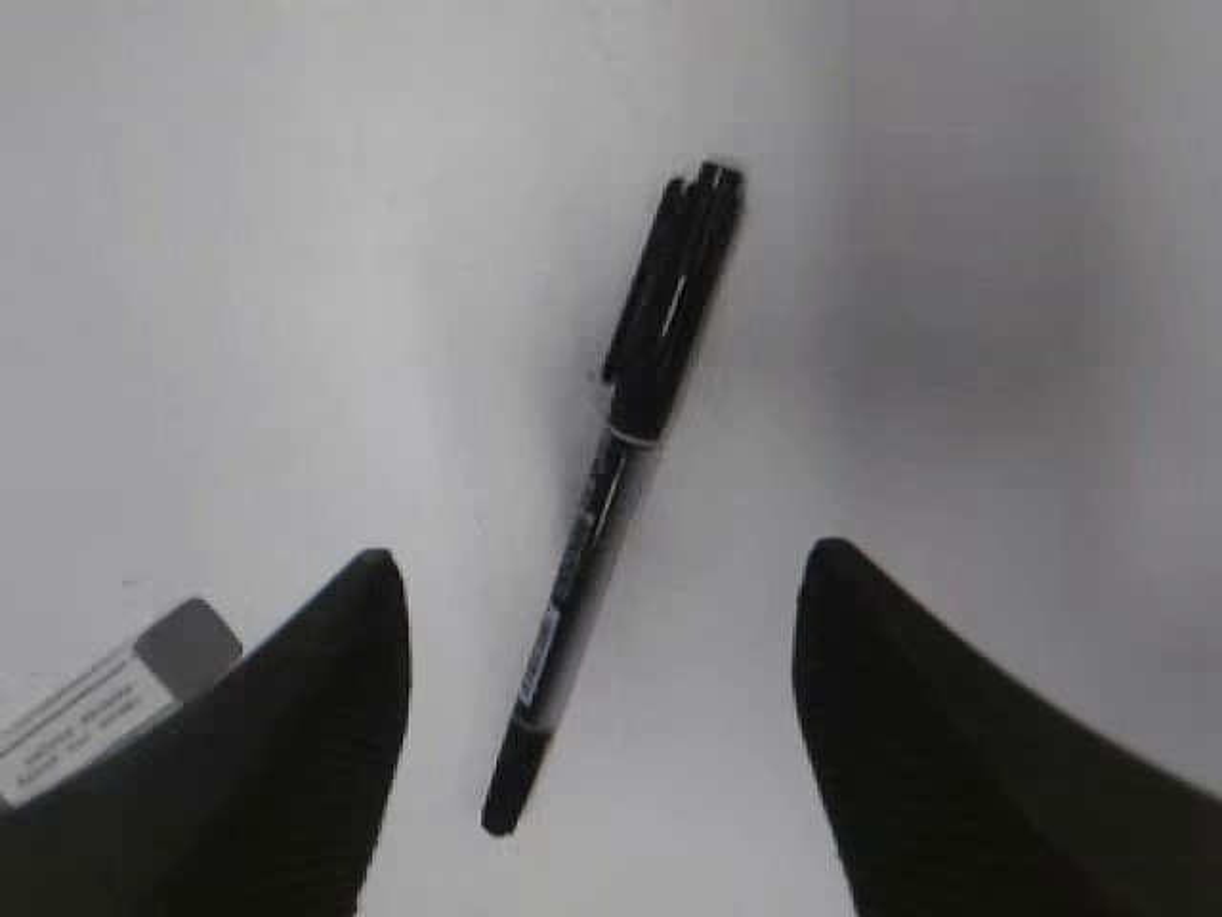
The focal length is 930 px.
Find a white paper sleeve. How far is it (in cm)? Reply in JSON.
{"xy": [117, 692], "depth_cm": 18.1}
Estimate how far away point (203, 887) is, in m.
0.063
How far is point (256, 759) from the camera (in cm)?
7.5
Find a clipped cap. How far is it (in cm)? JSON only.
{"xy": [665, 344], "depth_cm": 16.4}
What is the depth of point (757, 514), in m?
0.182
